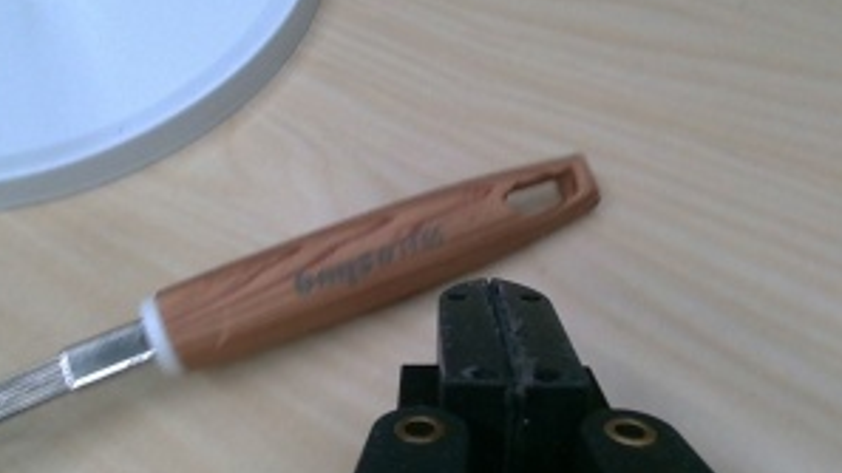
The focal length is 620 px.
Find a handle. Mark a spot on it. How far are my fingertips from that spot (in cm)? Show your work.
Where the fingertips would meet: pixel (476, 319), depth ≈ 11.2 cm
Handle: pixel (350, 267), depth ≈ 15.1 cm
Ahead = object depth − fingertip depth = 15.1 − 11.2 = 3.9 cm
Right of the fingertips ≈ -2.8 cm
Down from the fingertips ≈ -1.0 cm
Straight-line distance = √(ahead² + right² + down²) = √(3.9² + (-2.8)² + (-1.0)²) = 4.9 cm
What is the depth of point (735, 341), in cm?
15.6
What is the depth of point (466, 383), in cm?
7.5
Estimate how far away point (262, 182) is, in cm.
19.0
